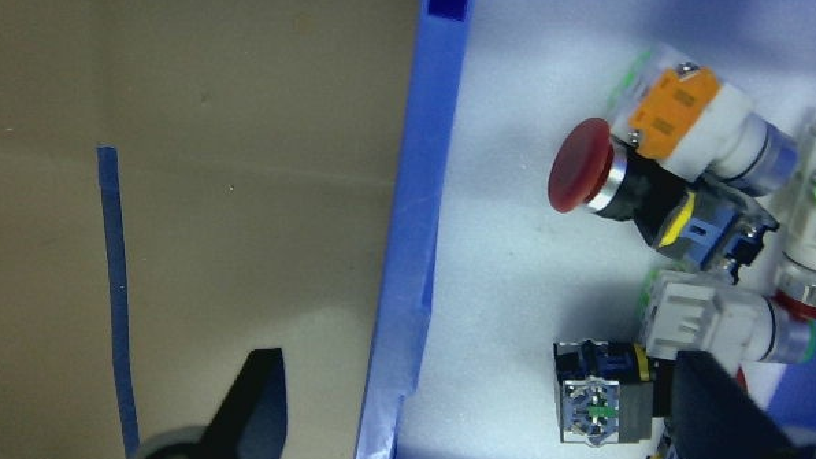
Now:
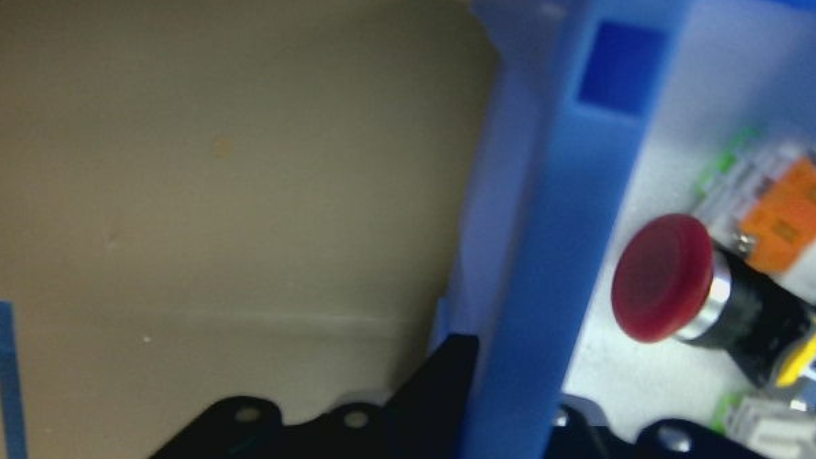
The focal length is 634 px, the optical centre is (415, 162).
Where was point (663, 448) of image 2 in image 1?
on the gripper
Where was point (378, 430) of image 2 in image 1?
on the gripper
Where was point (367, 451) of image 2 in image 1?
on the gripper
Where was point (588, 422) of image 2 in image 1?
on the gripper
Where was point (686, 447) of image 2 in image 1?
on the gripper
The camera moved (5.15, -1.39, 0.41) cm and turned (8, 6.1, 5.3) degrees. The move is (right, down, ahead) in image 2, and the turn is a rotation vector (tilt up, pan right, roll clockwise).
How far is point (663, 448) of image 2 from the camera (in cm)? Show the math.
Same point in image 1: it moves with the camera, so can't triangulate
Depth by eye: about 10.1 cm
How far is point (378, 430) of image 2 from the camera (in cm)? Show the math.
Same point in image 1: it moves with the camera, so can't triangulate
Depth by eye: about 10.6 cm
